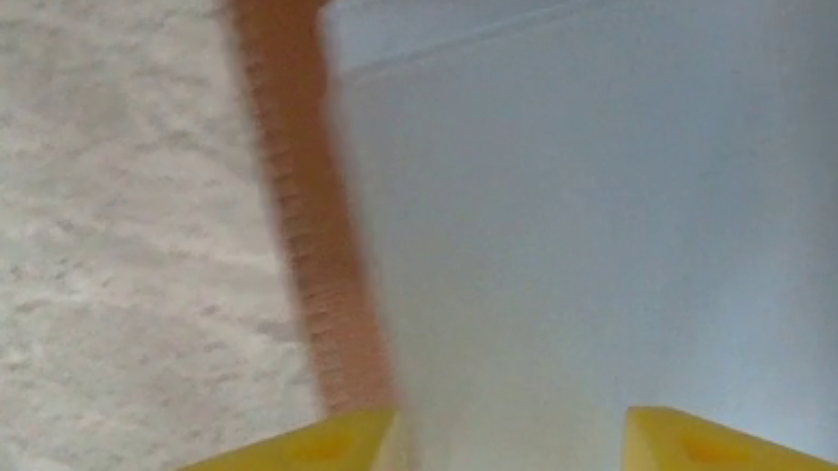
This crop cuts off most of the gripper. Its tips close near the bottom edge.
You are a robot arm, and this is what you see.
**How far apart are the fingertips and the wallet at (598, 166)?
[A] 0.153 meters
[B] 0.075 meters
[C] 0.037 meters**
C

